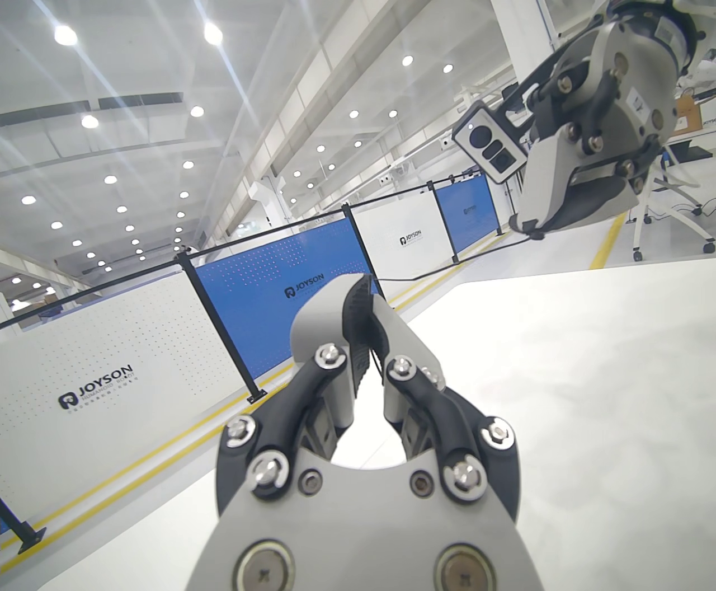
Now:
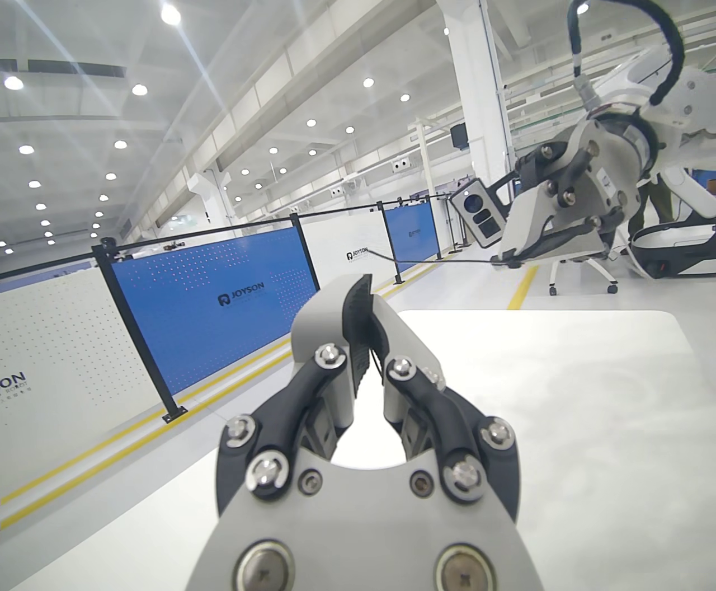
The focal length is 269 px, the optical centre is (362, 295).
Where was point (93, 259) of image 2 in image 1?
[178, 265]
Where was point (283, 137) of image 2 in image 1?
[328, 133]
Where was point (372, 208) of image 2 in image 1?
[422, 189]
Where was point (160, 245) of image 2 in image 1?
[230, 248]
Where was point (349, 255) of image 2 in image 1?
[402, 240]
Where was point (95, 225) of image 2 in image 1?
[176, 239]
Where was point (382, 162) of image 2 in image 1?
[429, 141]
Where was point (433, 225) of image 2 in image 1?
[490, 200]
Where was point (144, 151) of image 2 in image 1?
[208, 168]
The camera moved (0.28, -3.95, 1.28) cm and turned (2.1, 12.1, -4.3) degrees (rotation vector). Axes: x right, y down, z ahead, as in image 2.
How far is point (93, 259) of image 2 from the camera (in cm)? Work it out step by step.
In image 1: (178, 265)
Lens distortion: too large to triangulate
Estimated depth: about 148.1 cm
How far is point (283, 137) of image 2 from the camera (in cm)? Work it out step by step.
In image 1: (328, 133)
Lens distortion: small
Corrected for the turn = (328, 133) rotated by (-2.1, -12.1, 4.3) degrees = (282, 135)
Shift in y = 135 - 137 = -2 px, too small to triangulate
Estimated depth: about 494.5 cm
